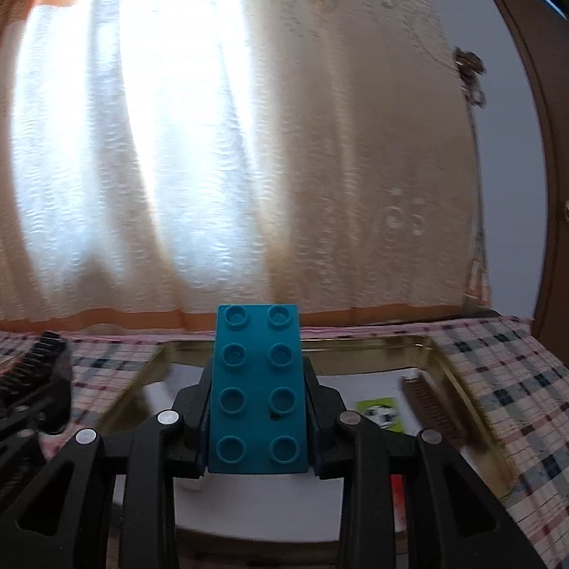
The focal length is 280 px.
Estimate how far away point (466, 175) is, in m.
0.29
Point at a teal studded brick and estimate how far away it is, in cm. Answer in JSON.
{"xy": [258, 389], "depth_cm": 8.8}
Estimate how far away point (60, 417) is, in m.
0.12
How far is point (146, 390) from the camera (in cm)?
22.6
